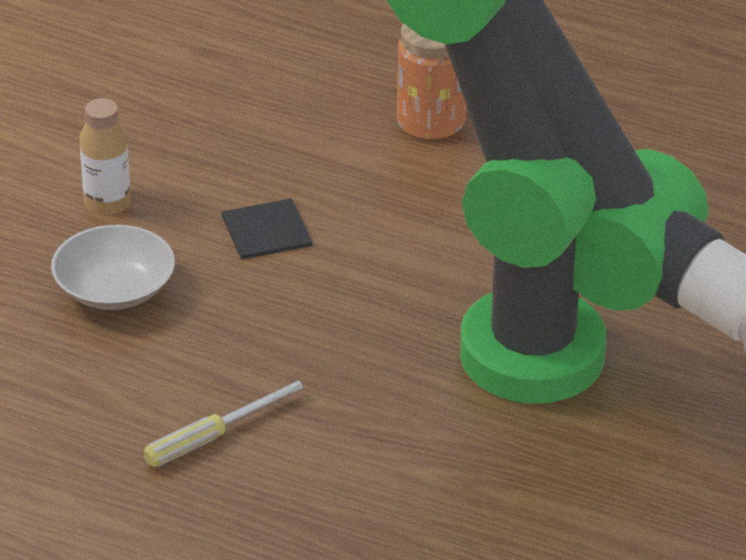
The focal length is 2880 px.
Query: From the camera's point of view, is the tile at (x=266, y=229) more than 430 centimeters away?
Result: No
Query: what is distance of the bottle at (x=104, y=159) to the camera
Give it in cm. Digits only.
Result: 265
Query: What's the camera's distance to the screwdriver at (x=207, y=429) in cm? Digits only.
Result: 244
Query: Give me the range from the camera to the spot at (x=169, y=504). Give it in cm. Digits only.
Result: 239
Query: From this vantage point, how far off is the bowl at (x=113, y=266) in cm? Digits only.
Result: 263
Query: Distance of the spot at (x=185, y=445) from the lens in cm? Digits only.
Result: 243
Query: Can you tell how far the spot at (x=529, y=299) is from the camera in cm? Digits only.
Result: 245
